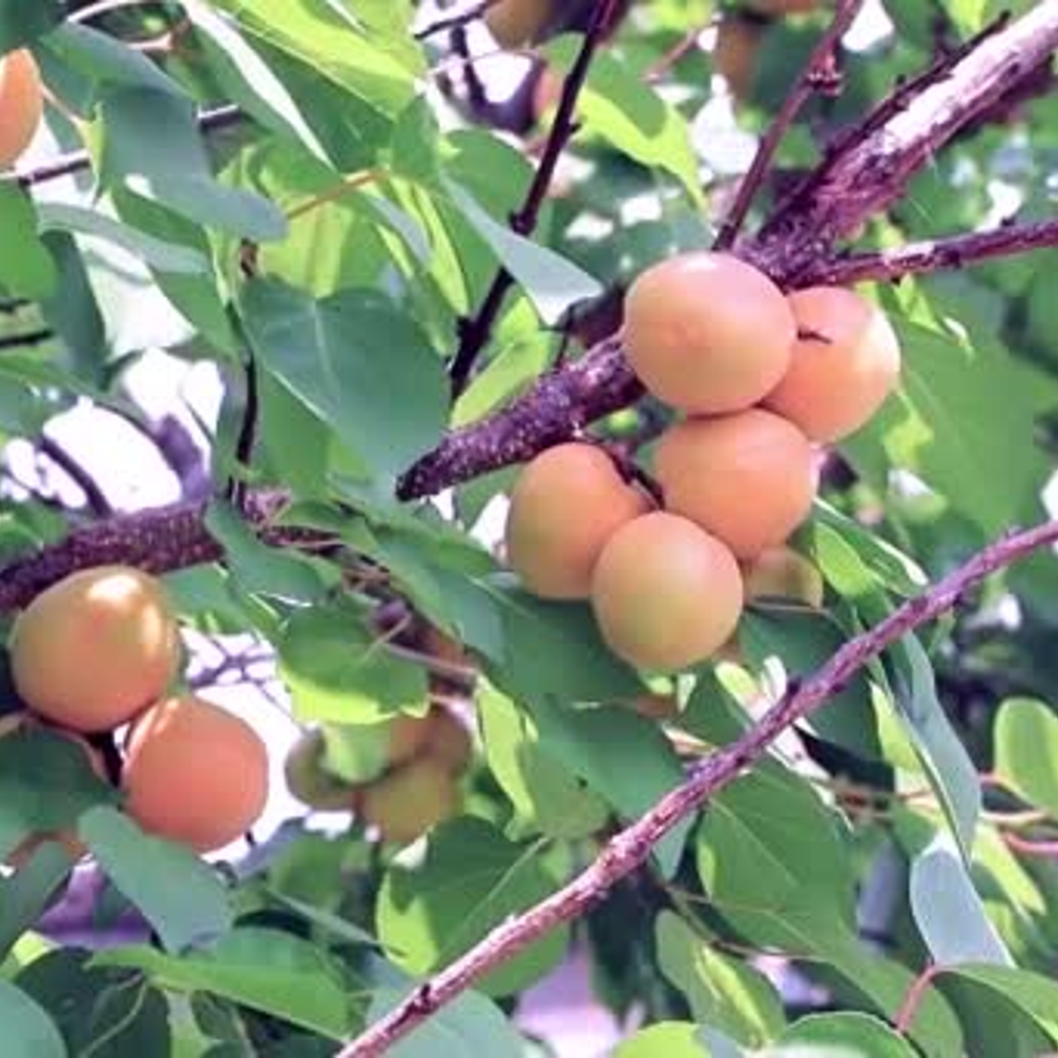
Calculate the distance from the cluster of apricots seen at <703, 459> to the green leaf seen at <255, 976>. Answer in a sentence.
That's roughly 20.2cm.
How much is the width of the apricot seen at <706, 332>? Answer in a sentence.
I'd say 4.0cm.
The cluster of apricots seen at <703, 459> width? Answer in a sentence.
It's about 10.0cm across.
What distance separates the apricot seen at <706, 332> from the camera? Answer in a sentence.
It's about 104.2cm away.
